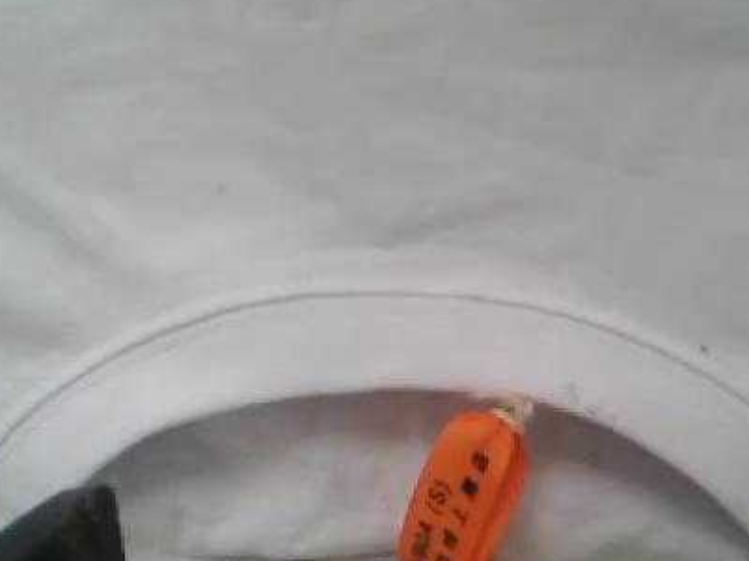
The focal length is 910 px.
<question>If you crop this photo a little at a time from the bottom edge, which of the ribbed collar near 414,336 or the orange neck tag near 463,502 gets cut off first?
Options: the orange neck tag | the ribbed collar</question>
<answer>the orange neck tag</answer>
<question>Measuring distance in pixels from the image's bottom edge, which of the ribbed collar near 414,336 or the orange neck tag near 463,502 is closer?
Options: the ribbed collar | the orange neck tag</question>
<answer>the orange neck tag</answer>
